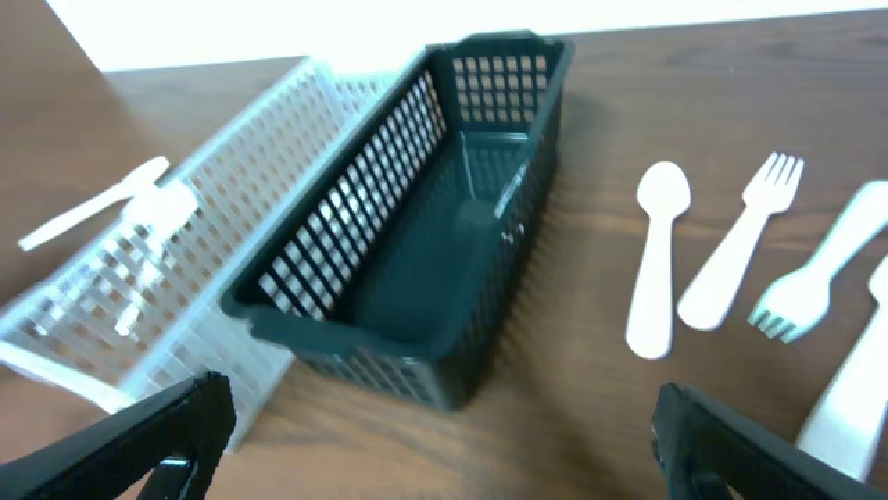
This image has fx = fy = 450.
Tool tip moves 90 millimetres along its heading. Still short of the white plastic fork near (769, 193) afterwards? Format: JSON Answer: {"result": true}
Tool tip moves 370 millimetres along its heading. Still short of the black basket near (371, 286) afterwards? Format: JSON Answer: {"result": false}
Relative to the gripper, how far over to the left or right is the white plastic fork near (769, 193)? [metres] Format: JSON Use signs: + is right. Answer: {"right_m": 0.22}
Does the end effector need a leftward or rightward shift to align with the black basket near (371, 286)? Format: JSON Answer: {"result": "left"}
